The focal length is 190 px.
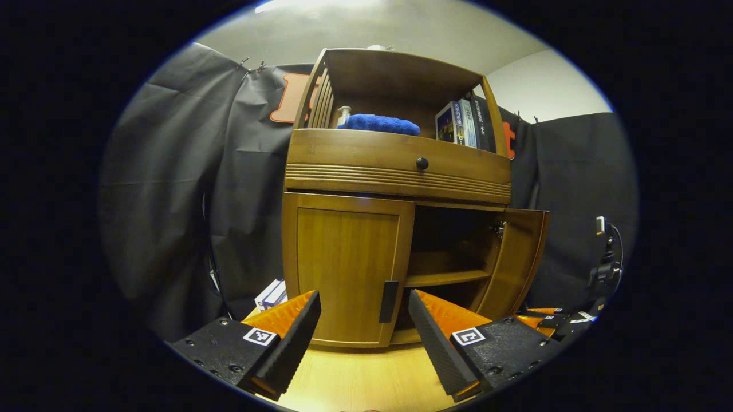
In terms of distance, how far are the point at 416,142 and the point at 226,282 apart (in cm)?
90.0

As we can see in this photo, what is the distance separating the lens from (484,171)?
0.372 m

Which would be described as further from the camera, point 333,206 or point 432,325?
point 333,206

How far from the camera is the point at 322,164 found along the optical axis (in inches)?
13.86

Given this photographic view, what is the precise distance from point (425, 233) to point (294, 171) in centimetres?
56.7

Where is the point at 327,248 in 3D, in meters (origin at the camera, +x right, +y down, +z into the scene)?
(-0.081, 0.096, 0.361)

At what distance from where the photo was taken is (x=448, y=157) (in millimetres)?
366

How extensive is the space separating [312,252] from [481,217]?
487mm

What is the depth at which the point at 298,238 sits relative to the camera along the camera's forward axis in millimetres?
353

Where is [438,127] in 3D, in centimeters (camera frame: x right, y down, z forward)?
(28.2, -35.1, 61.8)

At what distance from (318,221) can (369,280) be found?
0.598ft

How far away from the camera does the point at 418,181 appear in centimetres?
36.3

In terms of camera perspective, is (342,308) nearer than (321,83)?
Yes

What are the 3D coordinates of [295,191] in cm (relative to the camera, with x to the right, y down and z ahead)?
(-14.6, -3.5, 35.4)

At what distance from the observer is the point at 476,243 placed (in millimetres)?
498

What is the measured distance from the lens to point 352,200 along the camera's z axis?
35.4 cm

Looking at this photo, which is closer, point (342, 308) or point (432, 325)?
point (432, 325)

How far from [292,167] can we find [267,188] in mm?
428

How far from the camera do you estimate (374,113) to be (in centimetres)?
74.4

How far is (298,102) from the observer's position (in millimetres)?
710

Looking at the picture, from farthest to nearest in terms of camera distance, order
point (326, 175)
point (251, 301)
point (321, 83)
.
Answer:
point (251, 301) → point (321, 83) → point (326, 175)

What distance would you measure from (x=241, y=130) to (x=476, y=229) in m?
1.010

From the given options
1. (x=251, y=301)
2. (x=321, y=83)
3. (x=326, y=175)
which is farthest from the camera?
(x=251, y=301)
